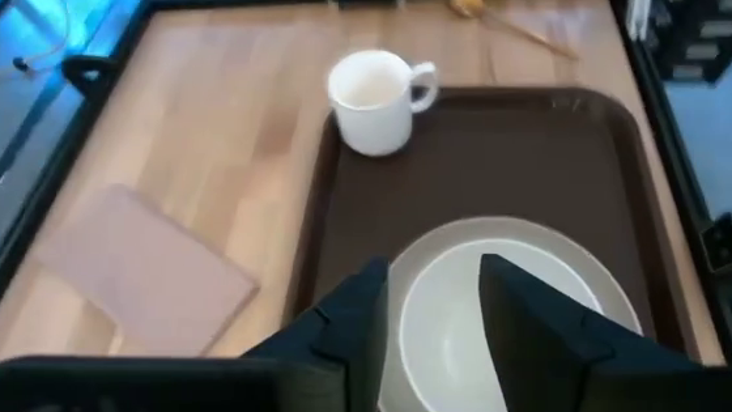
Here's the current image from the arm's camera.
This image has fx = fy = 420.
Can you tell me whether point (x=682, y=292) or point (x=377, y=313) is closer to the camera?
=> point (x=377, y=313)
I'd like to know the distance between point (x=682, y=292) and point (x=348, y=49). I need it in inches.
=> ~19.6 inches
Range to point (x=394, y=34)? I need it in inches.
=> ~24.1 inches
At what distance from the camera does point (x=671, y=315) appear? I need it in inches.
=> ~14.1 inches
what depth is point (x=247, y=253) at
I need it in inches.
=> ~18.2 inches
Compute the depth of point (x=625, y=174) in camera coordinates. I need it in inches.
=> ~17.5 inches
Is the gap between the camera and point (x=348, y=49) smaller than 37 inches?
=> yep
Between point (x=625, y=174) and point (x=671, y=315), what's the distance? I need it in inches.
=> ~6.2 inches
